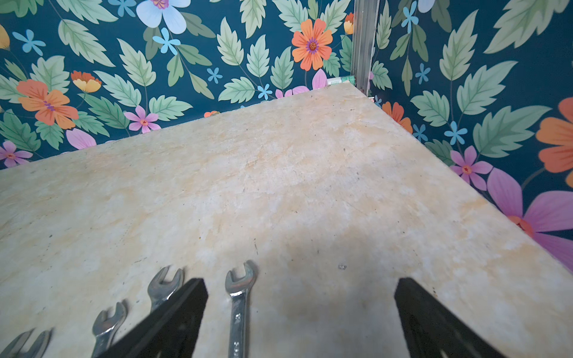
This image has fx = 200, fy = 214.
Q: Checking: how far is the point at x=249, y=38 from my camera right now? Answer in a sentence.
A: The estimated depth of the point at x=249, y=38 from the camera is 14.7 in.
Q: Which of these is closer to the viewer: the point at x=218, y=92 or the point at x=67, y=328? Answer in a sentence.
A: Weighing the point at x=218, y=92 against the point at x=67, y=328 for camera distance, the nearer is the point at x=67, y=328.
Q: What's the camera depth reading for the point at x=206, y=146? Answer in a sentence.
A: Relative to the camera, the point at x=206, y=146 sits at a depth of 13.8 in.
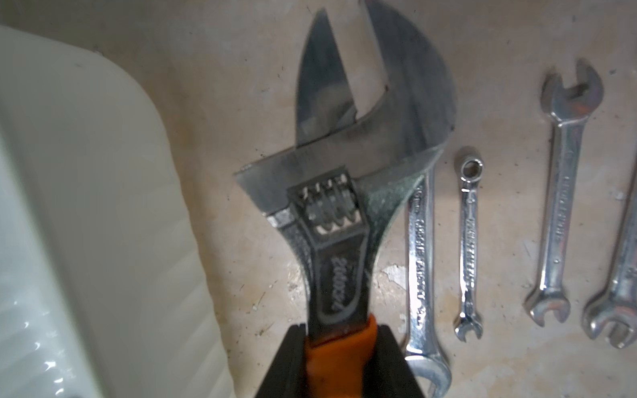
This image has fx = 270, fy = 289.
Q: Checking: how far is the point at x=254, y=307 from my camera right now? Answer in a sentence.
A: The estimated depth of the point at x=254, y=307 from the camera is 6.4 in.
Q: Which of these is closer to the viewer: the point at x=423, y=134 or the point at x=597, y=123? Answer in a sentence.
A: Weighing the point at x=423, y=134 against the point at x=597, y=123 for camera distance, the nearer is the point at x=423, y=134.
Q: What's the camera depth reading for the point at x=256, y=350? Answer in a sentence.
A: Relative to the camera, the point at x=256, y=350 sits at a depth of 6.6 in.
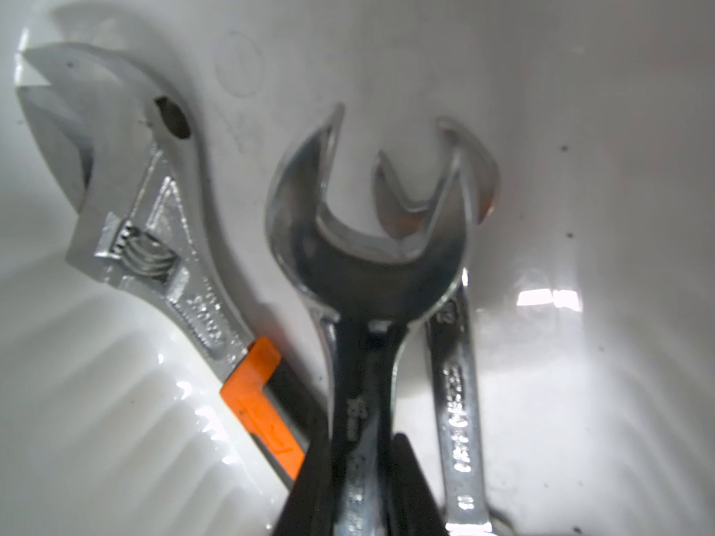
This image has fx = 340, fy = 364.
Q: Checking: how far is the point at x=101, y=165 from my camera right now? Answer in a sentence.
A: The estimated depth of the point at x=101, y=165 from the camera is 3.0 in.
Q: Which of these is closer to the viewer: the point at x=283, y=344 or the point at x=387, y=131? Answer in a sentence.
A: Weighing the point at x=283, y=344 against the point at x=387, y=131 for camera distance, the nearer is the point at x=387, y=131.
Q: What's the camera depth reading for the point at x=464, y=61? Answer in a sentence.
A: Relative to the camera, the point at x=464, y=61 sits at a depth of 2.6 in.
